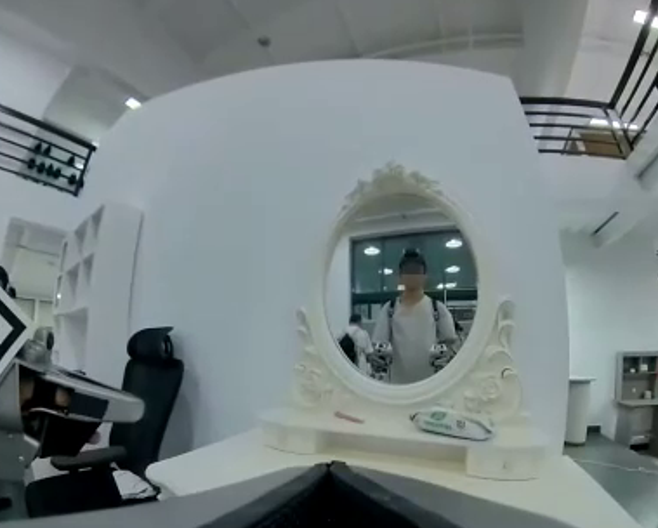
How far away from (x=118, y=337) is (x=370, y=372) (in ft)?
4.544

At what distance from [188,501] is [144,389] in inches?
47.66

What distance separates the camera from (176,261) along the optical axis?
1184mm

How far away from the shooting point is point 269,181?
1.033 metres

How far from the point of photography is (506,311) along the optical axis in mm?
568

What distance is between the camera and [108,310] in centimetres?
118.3

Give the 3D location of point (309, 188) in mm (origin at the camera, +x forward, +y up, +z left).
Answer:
(936, 265, 66)

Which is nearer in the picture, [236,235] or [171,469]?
[171,469]

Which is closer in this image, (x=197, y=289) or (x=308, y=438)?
(x=308, y=438)

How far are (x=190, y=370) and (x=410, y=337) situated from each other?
2.939ft

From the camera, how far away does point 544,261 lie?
0.581 meters

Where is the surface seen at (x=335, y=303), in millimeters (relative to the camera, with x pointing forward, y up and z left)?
(785, -117, -21)

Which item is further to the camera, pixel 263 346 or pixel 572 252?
pixel 572 252

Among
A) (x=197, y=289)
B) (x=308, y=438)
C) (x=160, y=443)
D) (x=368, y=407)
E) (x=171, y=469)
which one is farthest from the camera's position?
(x=197, y=289)

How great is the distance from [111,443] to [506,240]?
1717 mm

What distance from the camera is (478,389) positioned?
532mm

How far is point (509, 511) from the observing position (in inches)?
1.71

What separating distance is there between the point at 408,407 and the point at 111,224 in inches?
68.22

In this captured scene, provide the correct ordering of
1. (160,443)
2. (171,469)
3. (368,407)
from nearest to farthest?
(171,469)
(368,407)
(160,443)

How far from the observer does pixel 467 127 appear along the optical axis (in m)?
0.780

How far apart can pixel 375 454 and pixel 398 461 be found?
59mm

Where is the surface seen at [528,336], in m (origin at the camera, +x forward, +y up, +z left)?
(0.537, -0.153, -0.498)

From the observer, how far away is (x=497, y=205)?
2.197ft
